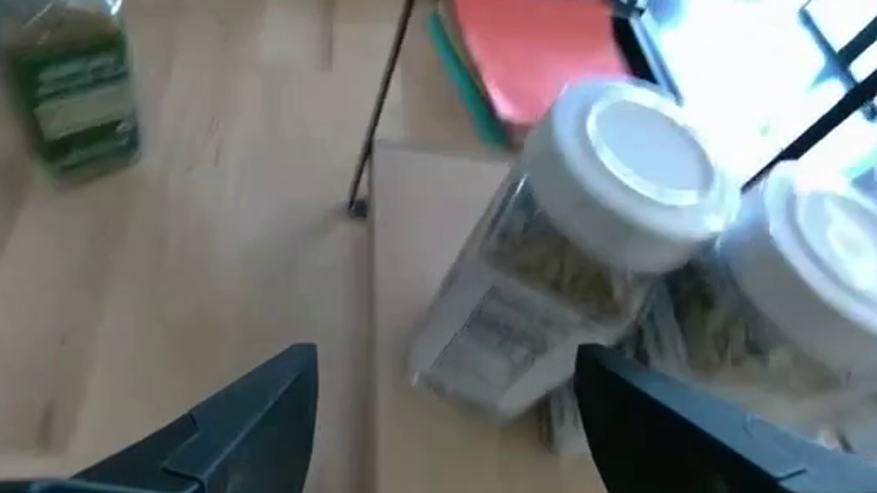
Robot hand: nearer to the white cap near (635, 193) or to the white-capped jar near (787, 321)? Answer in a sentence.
The white cap is nearer.
